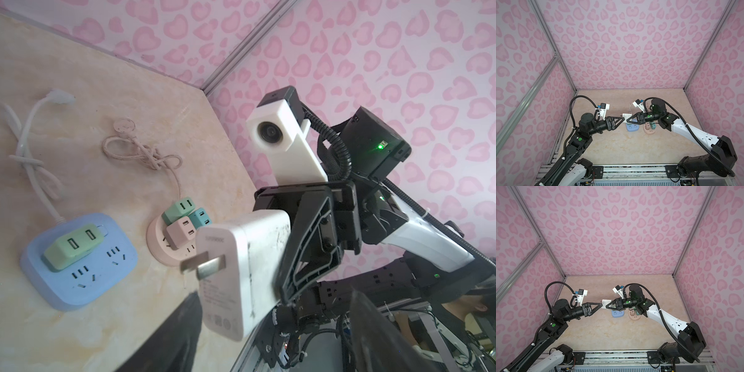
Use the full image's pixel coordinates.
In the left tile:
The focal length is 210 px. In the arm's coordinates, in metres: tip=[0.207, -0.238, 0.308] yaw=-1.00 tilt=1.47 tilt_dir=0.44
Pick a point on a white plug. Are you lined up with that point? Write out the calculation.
White plug: pixel (239, 274)
Going straight down, the gripper lands at: (236, 322)
Offset right in the image ~ -0.014 m
Offset up in the image ~ 0.014 m
Image right, in the arm's axes = (cos(yaw), sin(yaw)) = (cos(-1.00), sin(-1.00)) = (0.540, -0.841)
Image up, in the arm's axes = (-sin(yaw), cos(yaw)) = (0.841, 0.540)
Move = offset right * image right + offset up * image up = -0.014 * (0.540, -0.841) + 0.014 * (0.841, 0.540) = (0.004, 0.019) m
Target = tip + move = (0.207, -0.238) + (0.004, 0.019) = (0.211, -0.219) m
Length of the move = sqrt(0.004**2 + 0.019**2) = 0.019 m
Lined up (within 0.02 m)? 0.019 < 0.02, so yes
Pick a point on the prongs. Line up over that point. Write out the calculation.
Prongs: pixel (203, 266)
Going straight down, the gripper lands at: (236, 322)
Offset right in the image ~ -0.028 m
Offset up in the image ~ 0.013 m
Image right, in the arm's axes = (cos(yaw), sin(yaw)) = (cos(-1.00), sin(-1.00)) = (0.540, -0.841)
Image up, in the arm's axes = (-sin(yaw), cos(yaw)) = (0.841, 0.540)
Move = offset right * image right + offset up * image up = -0.028 * (0.540, -0.841) + 0.013 * (0.841, 0.540) = (-0.004, 0.031) m
Target = tip + move = (0.207, -0.238) + (-0.004, 0.031) = (0.203, -0.207) m
Length of the move = sqrt((-0.004)**2 + 0.031**2) = 0.031 m
Lined up to begin with (within 0.02 m)? 0.031 >= 0.02, so no
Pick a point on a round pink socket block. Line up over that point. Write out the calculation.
Round pink socket block: pixel (160, 251)
Going straight down, the gripper lands at: (236, 322)
Offset right in the image ~ 0.033 m (as if seen from straight overhead; perspective puts the point's pixel left of the landing spot)
Offset up in the image ~ 0.186 m
Image right, in the arm's axes = (cos(yaw), sin(yaw)) = (cos(-1.00), sin(-1.00)) = (0.540, -0.841)
Image up, in the arm's axes = (-sin(yaw), cos(yaw)) = (0.841, 0.540)
Move = offset right * image right + offset up * image up = 0.033 * (0.540, -0.841) + 0.186 * (0.841, 0.540) = (0.174, 0.073) m
Target = tip + move = (0.207, -0.238) + (0.174, 0.073) = (0.381, -0.165) m
Length of the move = sqrt(0.174**2 + 0.073**2) = 0.189 m
Lined up to begin with (within 0.02 m)? 0.189 >= 0.02, so no
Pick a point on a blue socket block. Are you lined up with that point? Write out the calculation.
Blue socket block: pixel (91, 290)
Going straight down, the gripper lands at: (236, 322)
Offset right in the image ~ -0.025 m
Offset up in the image ~ 0.094 m
Image right, in the arm's axes = (cos(yaw), sin(yaw)) = (cos(-1.00), sin(-1.00)) = (0.540, -0.841)
Image up, in the arm's axes = (-sin(yaw), cos(yaw)) = (0.841, 0.540)
Move = offset right * image right + offset up * image up = -0.025 * (0.540, -0.841) + 0.094 * (0.841, 0.540) = (0.066, 0.072) m
Target = tip + move = (0.207, -0.238) + (0.066, 0.072) = (0.273, -0.166) m
Length of the move = sqrt(0.066**2 + 0.072**2) = 0.098 m
Lined up (within 0.02 m)? 0.098 >= 0.02, so no
